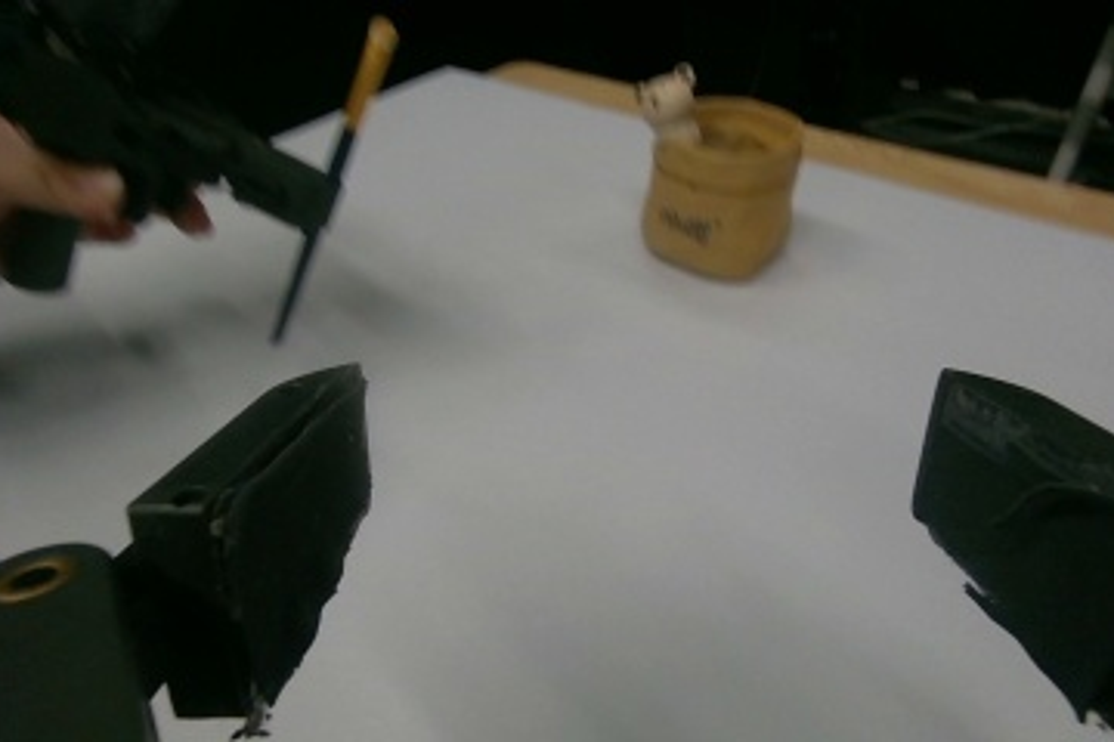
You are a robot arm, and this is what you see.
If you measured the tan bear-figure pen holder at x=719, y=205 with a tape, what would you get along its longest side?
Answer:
The length of the tan bear-figure pen holder at x=719, y=205 is about 10.2 centimeters.
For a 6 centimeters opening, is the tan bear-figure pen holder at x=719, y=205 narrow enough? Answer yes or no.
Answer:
no
